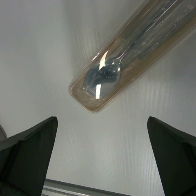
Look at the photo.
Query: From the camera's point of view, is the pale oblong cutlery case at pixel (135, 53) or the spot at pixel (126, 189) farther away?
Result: spot at pixel (126, 189)
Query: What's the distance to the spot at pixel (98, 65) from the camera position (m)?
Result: 0.173
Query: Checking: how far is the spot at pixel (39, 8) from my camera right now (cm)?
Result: 18.6
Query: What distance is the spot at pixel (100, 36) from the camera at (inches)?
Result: 7.1
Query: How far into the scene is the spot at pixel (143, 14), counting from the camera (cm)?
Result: 14.7
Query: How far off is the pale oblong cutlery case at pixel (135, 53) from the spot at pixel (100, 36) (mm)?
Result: 44
